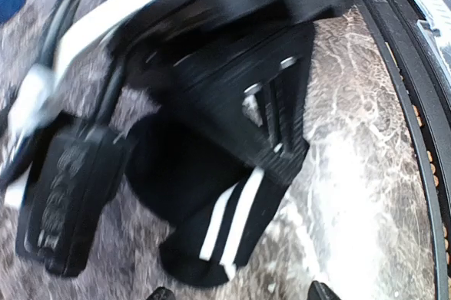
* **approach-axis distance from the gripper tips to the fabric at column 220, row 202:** 44 millimeters.
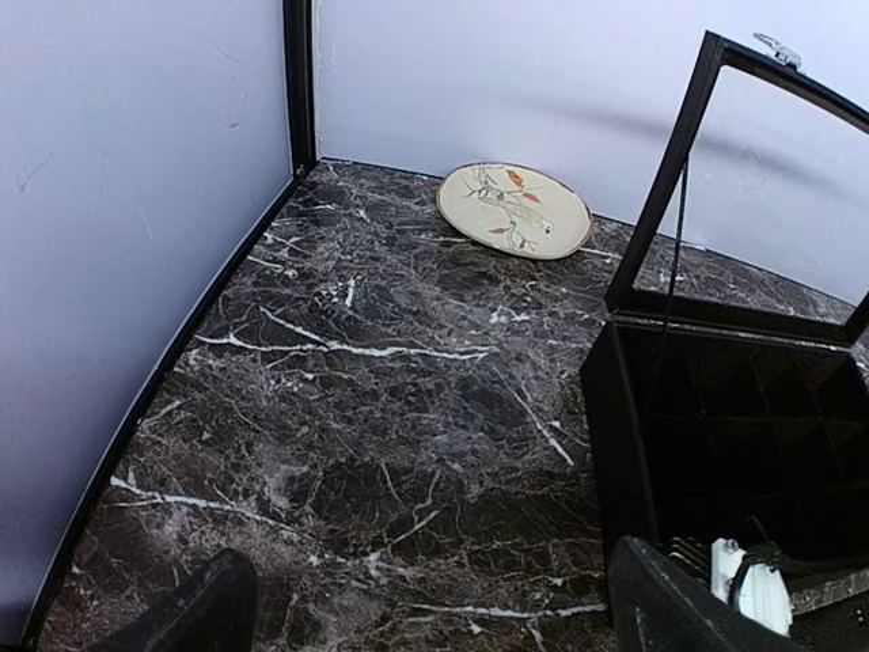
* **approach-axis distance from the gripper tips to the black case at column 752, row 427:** 218 millimeters.
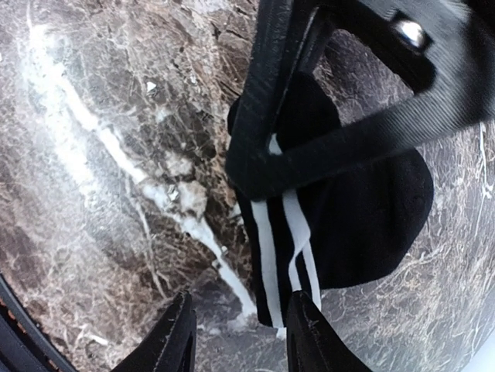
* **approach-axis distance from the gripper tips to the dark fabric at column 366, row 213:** 45 millimeters.
